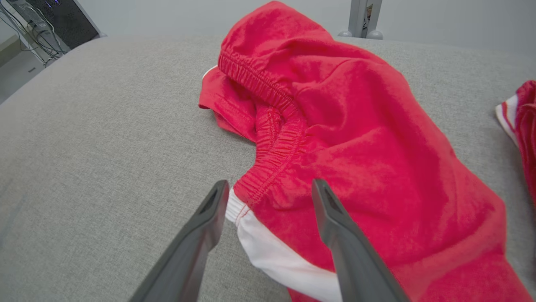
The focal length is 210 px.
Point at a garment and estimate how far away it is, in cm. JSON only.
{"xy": [335, 126], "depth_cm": 14.7}
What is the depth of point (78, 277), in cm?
15.6
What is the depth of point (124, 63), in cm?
33.7
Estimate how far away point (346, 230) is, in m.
0.075
